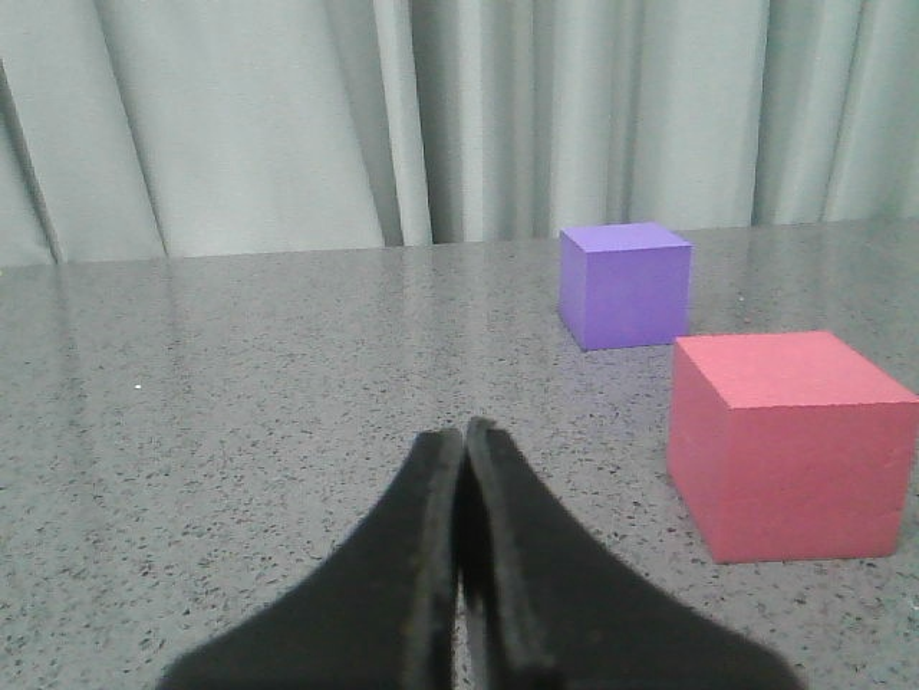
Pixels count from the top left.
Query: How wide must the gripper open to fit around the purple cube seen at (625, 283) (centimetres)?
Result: 8.0
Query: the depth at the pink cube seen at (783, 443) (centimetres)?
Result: 22.3
